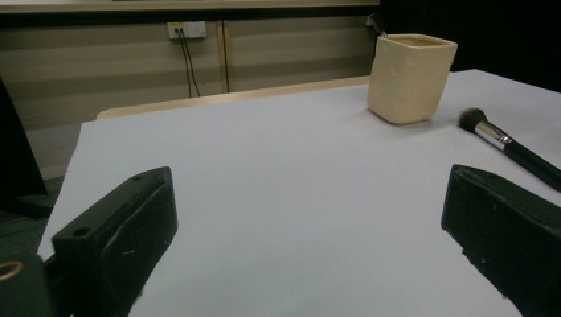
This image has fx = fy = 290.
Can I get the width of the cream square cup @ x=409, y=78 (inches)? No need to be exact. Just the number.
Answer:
4
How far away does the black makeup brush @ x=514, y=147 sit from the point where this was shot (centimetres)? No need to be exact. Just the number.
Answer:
33
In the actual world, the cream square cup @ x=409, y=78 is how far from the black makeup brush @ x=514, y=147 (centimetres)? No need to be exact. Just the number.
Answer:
14
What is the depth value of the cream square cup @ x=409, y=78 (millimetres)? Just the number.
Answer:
366
